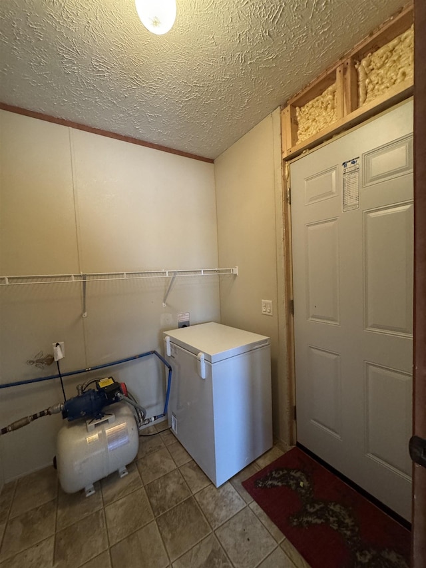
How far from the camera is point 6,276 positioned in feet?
4.79

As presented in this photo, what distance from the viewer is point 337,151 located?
1.33 m

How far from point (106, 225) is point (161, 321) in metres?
0.95

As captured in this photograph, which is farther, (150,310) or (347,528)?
(150,310)

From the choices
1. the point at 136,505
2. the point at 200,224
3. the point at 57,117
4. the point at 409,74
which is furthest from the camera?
the point at 200,224

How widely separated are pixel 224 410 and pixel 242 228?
1.47 meters

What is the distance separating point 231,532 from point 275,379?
36.4 inches

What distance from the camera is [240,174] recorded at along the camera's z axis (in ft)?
6.54

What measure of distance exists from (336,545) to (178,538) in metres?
0.80

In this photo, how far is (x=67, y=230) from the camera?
1651mm

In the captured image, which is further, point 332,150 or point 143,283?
point 143,283

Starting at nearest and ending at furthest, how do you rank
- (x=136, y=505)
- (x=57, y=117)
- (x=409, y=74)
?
(x=409, y=74) < (x=136, y=505) < (x=57, y=117)

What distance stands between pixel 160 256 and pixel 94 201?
2.20ft

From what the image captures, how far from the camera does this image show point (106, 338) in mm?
1809

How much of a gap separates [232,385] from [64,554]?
1.17 metres

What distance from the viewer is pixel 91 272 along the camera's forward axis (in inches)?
68.5

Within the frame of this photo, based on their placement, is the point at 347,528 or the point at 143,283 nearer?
the point at 347,528

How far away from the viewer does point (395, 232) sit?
44.4 inches

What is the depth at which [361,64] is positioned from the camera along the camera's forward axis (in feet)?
3.97

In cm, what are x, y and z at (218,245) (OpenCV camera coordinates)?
(6, -42, 235)

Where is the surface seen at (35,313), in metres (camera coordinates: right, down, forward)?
(-1.27, 0.21, 1.56)

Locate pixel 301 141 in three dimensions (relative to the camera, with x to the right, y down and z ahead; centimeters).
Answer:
(62, -100, 153)

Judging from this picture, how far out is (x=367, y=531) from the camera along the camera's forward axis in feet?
3.76
